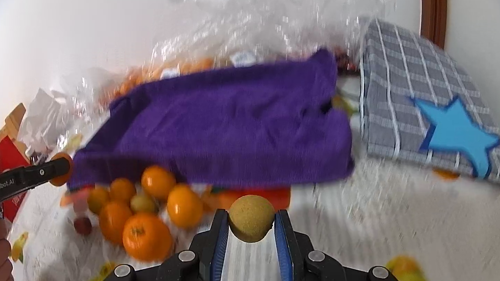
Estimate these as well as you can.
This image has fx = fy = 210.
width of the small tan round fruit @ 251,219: 26 mm.
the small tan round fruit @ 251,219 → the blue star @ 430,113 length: 262 mm.
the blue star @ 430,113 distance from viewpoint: 196 mm.
